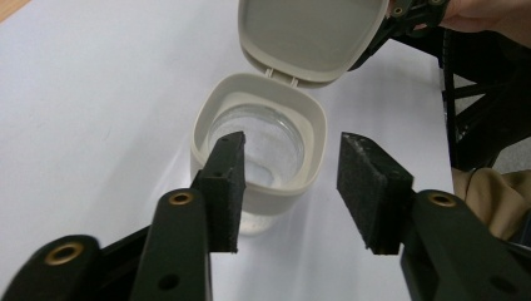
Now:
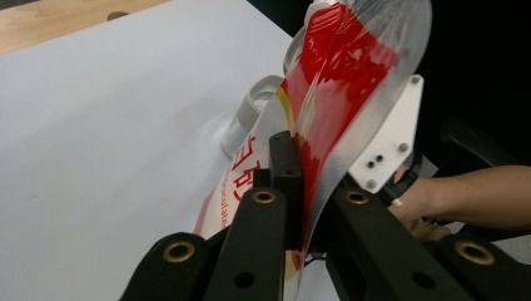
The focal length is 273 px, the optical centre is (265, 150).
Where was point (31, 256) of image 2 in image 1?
out of view
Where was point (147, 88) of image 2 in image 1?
[39, 164]
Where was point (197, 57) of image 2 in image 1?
[109, 72]
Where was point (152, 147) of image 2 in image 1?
hidden
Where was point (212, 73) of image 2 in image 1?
[142, 90]
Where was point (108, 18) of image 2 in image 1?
out of view
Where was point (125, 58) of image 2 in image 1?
out of view
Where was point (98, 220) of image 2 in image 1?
out of view
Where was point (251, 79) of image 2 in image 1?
[205, 74]
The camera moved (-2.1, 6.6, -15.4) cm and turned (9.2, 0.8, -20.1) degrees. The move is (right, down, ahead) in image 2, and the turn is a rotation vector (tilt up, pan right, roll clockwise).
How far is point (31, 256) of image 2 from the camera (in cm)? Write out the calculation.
In image 1: out of view, so can't triangulate
Estimated depth ≈ 23.1 cm
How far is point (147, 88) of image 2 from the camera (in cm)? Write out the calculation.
In image 1: (39, 164)
Lens distortion: small
With the camera's turn undone = (39, 164) rotated by (-9.2, -0.8, 20.1) degrees = (35, 127)
Shift in x = 35 - 147 = -112 px
Pixels from centre = 35 - 265 = -230 px
Depth = (focal length · move right - pixels from centre · move ahead) / shift = (273 · (-2.1) - (-230) · (-15.4)) / (-112) = (-573.3 - 3542) / (-112) = -4115.3 / (-112) = 36.7 cm
